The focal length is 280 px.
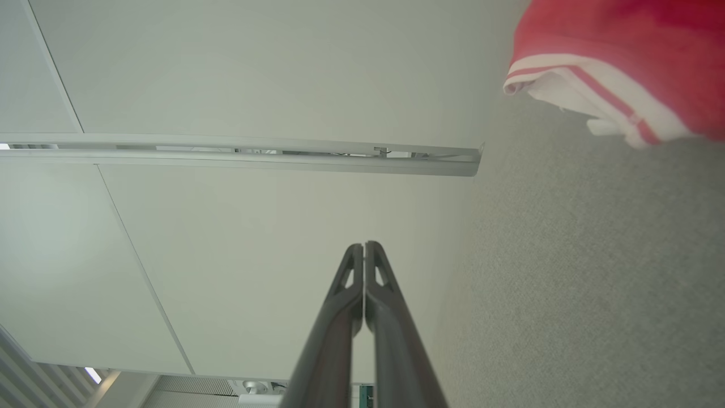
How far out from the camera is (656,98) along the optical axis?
3.51 inches

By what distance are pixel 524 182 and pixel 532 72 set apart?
126 mm

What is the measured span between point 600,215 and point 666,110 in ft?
0.320

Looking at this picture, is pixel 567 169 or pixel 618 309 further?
pixel 567 169

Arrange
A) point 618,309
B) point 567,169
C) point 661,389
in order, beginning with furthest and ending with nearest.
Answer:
point 567,169, point 618,309, point 661,389

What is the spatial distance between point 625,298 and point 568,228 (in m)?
0.059

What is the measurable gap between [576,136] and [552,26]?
0.259ft

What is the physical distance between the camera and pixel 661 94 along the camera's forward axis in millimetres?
87

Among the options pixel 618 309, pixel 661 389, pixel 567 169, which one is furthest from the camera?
pixel 567 169

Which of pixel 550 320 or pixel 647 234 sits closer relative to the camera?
pixel 647 234

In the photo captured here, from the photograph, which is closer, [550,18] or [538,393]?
[550,18]

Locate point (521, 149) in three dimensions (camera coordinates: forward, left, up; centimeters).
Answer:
(26.8, -15.6, 5.2)

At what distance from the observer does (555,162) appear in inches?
8.28

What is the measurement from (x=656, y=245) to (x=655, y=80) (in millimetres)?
84

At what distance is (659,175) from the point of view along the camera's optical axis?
128 mm

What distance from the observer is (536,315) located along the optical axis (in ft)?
0.738

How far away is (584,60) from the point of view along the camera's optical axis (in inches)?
4.79

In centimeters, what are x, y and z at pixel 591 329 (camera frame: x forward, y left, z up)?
(16.6, -14.2, -7.8)

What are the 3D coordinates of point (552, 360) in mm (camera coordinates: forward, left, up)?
(200, -142, -117)

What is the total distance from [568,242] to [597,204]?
0.036 m

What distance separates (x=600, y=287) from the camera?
0.525 feet

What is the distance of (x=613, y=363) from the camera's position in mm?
148

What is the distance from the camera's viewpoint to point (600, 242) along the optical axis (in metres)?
0.162
